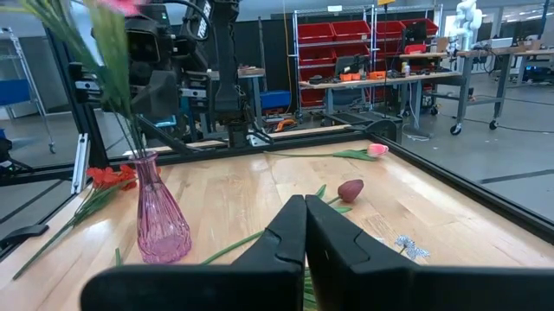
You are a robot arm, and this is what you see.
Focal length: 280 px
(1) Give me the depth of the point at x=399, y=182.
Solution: 20.9 in
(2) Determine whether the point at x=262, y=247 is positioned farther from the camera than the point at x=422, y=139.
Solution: No
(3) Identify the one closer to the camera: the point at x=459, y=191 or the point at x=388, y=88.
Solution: The point at x=459, y=191
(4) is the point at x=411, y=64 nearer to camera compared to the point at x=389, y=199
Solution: No
